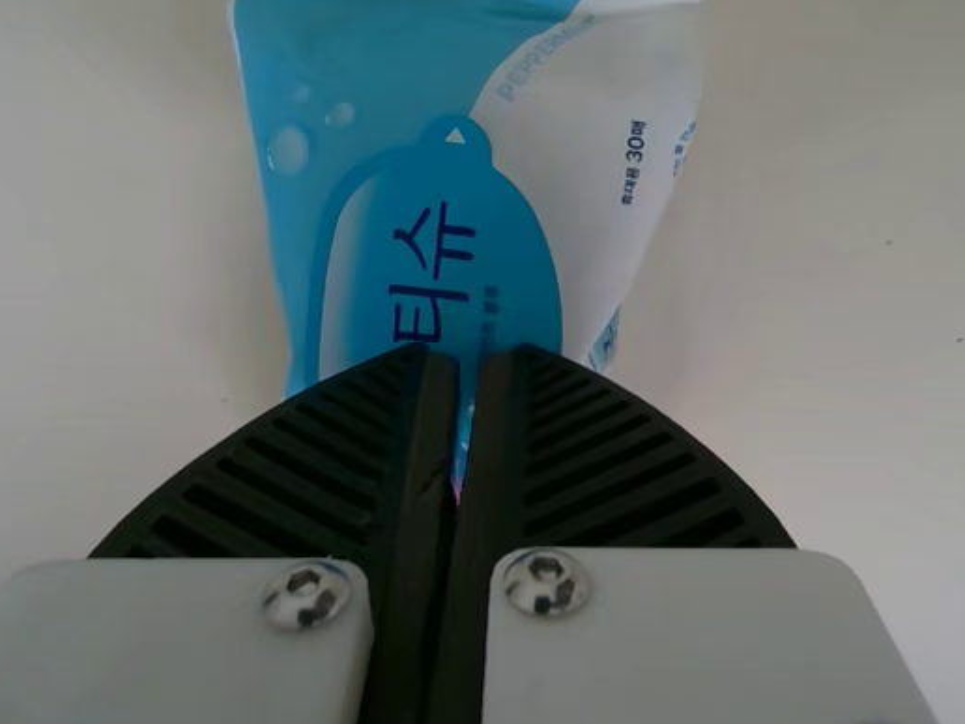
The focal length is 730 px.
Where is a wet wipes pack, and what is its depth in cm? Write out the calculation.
Position in the image: (472, 120)
Opposite edges: (254, 139), (665, 203)
Size in pixels = √((665 - 254)² + (203 - 139)²) = 416 px
Physical size ≈ 7.1 cm
Distance from the camera = focal length × physical size / size in pixels = 730 × 7.1 / 416 = 12.5 cm
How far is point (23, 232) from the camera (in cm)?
17.6
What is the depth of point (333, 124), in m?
0.121
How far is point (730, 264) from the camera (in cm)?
17.9
